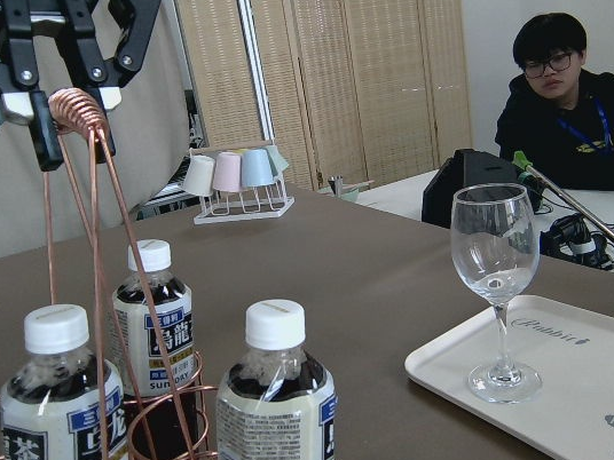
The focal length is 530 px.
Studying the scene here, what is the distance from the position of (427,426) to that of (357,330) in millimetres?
205

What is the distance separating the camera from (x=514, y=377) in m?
0.513

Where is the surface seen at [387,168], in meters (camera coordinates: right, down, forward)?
(0.382, -0.290, 2.488)

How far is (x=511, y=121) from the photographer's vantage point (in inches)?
65.80

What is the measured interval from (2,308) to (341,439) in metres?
0.770

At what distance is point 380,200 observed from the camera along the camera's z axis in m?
1.611

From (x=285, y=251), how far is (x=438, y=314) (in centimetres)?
40.0

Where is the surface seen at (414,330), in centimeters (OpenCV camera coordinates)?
(13.2, 12.4, 65.3)

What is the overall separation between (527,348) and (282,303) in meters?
0.398

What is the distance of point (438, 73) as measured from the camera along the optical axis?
2536mm

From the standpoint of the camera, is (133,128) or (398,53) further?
(398,53)

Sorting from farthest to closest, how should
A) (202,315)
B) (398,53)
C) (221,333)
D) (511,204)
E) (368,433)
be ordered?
(398,53), (202,315), (221,333), (368,433), (511,204)

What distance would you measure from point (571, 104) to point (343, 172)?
0.953 m

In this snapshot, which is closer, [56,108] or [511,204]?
[56,108]

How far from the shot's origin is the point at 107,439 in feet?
0.933

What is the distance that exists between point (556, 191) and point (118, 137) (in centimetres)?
145.4

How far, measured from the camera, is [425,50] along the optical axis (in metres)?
2.455

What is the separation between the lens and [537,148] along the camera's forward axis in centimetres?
155.3

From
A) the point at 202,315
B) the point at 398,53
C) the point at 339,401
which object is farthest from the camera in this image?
the point at 398,53

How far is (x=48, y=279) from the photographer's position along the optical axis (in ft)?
3.596

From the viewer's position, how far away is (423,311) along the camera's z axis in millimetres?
693

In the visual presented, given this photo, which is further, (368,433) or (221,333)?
(221,333)

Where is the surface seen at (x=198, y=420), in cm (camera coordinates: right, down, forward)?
(-8.9, 15.7, 44.3)
